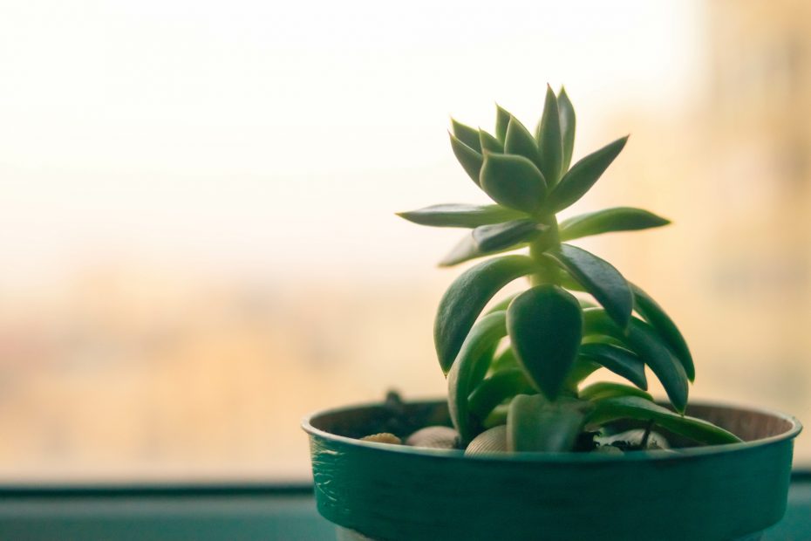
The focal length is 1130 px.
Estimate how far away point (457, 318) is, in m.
0.233
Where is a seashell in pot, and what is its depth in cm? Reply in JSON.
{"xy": [434, 438], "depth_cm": 26.5}
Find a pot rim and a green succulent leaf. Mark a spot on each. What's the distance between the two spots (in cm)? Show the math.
Pot rim: at (569, 455), depth ≈ 21.2 cm
Green succulent leaf: at (659, 419), depth ≈ 24.0 cm
Offset across the image ≈ 2.3 cm
Depth offset = 24.0 - 21.2 = 2.8 cm
Distance = sqrt(offset across the image^2 + depth offset^2) = sqrt(2.3^2 + 2.8^2) = 3.6 cm
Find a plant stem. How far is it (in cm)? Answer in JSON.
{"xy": [539, 251], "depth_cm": 24.3}
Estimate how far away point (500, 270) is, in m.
0.241
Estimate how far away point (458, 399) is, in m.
0.240
